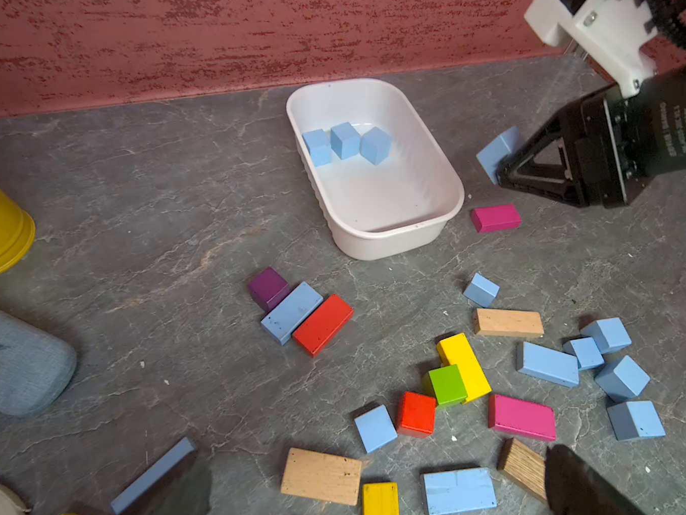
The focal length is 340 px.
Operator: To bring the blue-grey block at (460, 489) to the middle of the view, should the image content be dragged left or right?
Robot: left
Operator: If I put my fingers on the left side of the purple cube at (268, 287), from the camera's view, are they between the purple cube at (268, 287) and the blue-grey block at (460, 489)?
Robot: no
